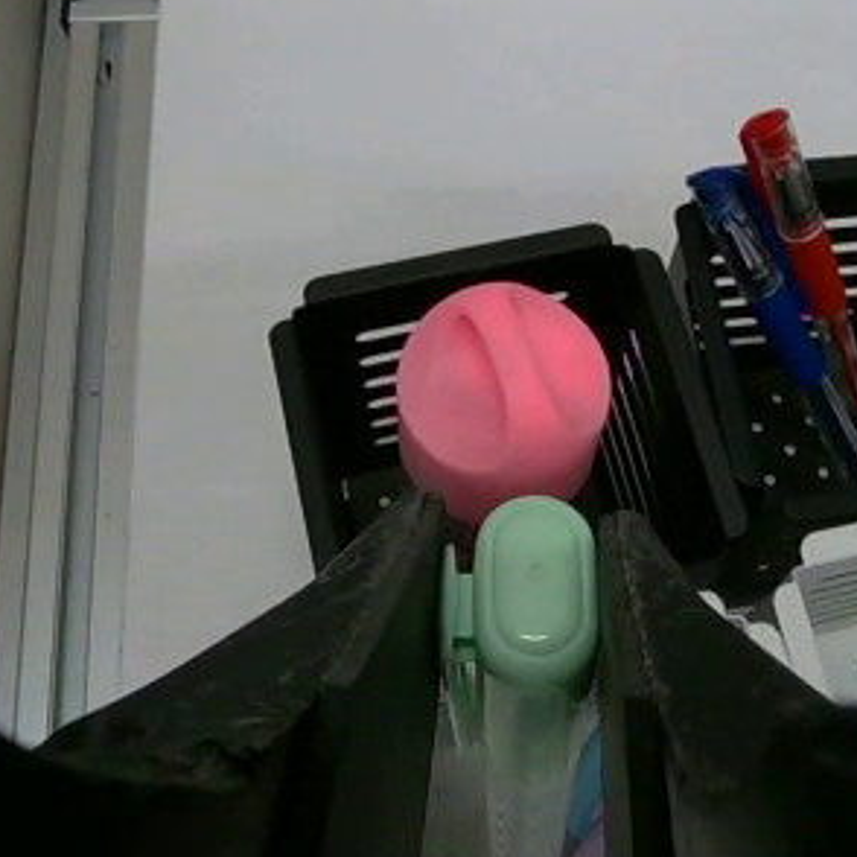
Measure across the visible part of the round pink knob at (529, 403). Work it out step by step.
Actual size ≈ 4.0 cm
Endpoints: (397, 403), (610, 403)
Size in pixels = 610 − 397 = 213 px
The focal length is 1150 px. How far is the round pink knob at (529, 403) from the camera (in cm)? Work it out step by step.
Depth = focal length × actual size ÷ size in pixels = 1150 × 4.0 ÷ 213 = 21.6 cm
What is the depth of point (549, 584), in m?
0.126
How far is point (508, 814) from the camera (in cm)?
16.8
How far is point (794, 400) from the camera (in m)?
0.356
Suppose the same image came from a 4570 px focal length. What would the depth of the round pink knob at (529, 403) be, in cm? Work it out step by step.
Depth = focal length × actual size ÷ size in pixels = 4570 × 4.0 ÷ 213 = 85.8 cm
